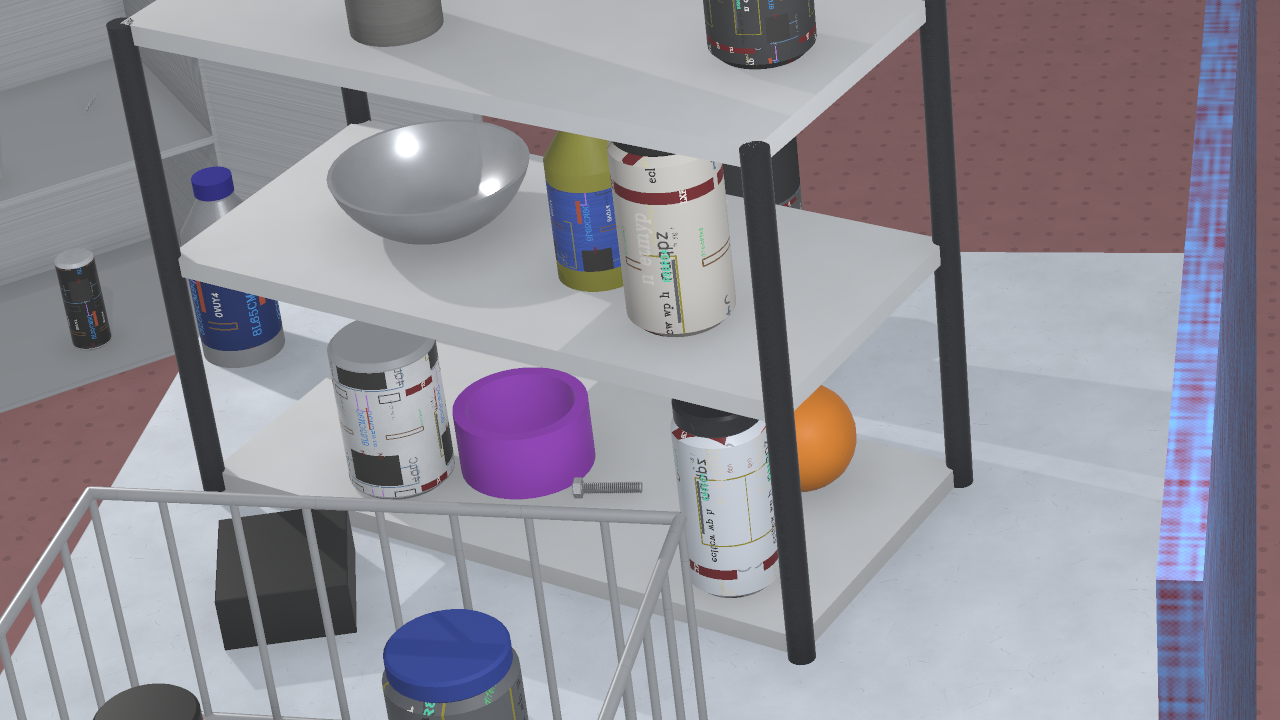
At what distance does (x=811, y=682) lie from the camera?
6.365ft

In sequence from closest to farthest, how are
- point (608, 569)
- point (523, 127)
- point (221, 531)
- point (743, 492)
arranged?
point (608, 569) < point (743, 492) < point (221, 531) < point (523, 127)

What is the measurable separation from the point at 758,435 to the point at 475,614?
0.232m

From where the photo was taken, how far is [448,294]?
79.64 inches

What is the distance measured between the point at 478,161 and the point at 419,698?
1.599 feet

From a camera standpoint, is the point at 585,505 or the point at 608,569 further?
the point at 585,505

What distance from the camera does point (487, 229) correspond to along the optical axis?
209.3 cm

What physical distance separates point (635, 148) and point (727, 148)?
0.345 feet

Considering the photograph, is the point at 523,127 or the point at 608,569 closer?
the point at 608,569

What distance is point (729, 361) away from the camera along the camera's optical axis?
75.42 inches

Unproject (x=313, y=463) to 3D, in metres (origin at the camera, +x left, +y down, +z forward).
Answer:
(0.230, 0.073, 2.190)

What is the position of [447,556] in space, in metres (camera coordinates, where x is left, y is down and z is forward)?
(0.130, 0.133, 2.100)

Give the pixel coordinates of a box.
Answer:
(285, 577)

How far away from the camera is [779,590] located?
2003 mm

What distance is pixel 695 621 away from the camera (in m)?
1.835

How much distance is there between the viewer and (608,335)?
1.957 metres

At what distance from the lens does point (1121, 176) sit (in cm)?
435.5

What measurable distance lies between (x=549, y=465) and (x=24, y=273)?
7.992ft
